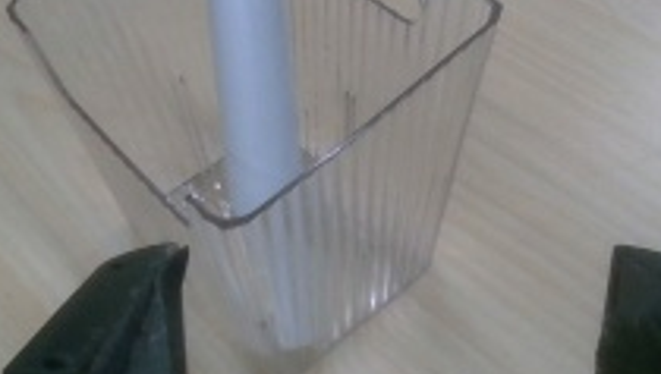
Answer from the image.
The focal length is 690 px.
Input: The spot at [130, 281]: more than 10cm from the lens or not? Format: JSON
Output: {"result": false}
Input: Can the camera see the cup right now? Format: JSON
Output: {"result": true}
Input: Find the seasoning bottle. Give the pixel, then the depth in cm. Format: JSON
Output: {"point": null, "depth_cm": null}
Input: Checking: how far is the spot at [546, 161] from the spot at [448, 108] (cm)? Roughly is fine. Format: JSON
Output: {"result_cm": 13}
